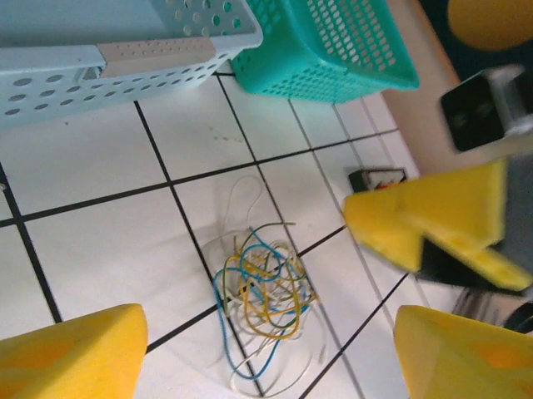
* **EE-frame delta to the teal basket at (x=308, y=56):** right: 31 millimetres, up: 60 millimetres, forward: 212 millimetres
